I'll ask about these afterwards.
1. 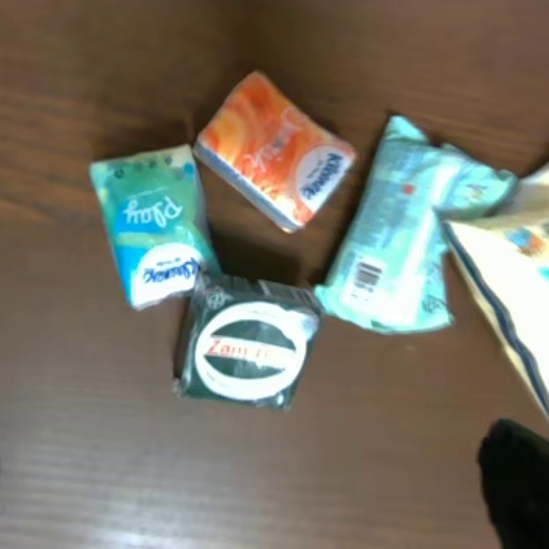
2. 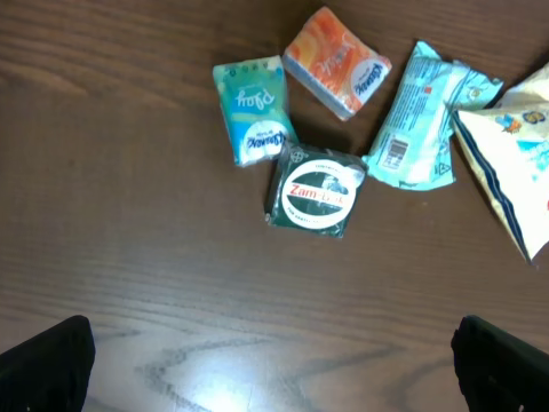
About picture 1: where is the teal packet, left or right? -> Right
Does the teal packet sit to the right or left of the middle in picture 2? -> Right
